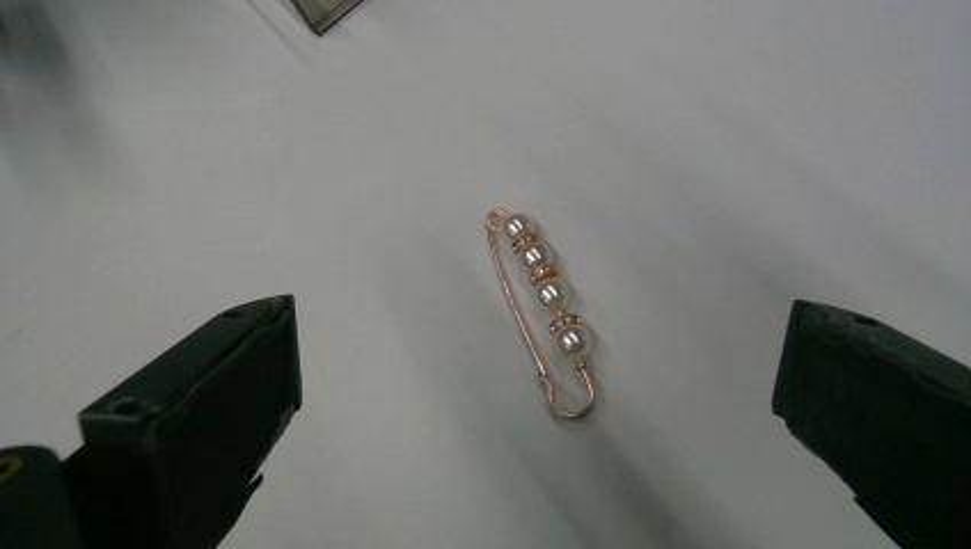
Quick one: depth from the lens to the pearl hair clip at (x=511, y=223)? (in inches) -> 6.9
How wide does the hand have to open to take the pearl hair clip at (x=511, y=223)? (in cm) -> 1.8
